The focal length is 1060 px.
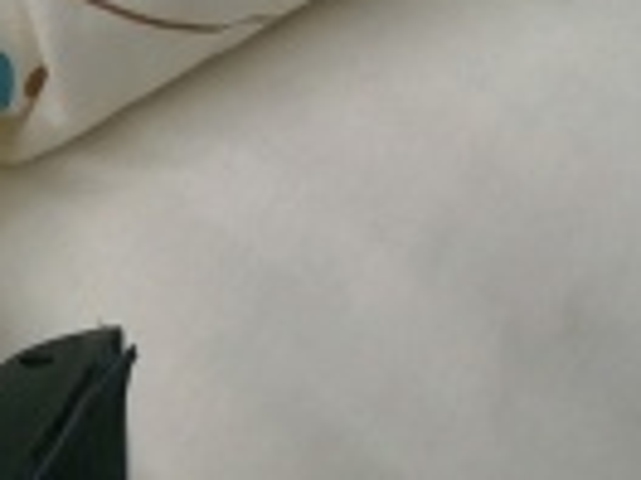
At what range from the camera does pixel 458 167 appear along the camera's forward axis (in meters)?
0.19

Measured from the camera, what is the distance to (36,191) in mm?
205

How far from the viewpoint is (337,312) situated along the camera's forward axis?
0.18m

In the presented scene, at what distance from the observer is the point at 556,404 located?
0.16 metres

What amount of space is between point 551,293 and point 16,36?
101mm

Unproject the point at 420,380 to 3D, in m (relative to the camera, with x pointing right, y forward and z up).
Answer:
(0.016, 0.167, -0.023)

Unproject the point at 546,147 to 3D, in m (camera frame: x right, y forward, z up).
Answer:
(0.041, 0.192, 0.016)

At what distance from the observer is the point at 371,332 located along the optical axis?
0.17 m

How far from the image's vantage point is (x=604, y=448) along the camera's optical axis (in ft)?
0.51

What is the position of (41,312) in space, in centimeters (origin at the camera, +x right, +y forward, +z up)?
(-4.9, 18.7, -1.3)

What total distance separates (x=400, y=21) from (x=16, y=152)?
0.08 meters

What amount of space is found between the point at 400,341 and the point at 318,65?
67 mm

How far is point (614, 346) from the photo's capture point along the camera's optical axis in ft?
0.54

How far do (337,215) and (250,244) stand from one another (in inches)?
0.65

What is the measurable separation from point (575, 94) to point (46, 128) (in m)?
0.10

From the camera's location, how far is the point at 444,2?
0.22m

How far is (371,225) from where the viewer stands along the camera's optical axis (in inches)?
7.37

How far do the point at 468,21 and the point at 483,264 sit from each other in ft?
0.20
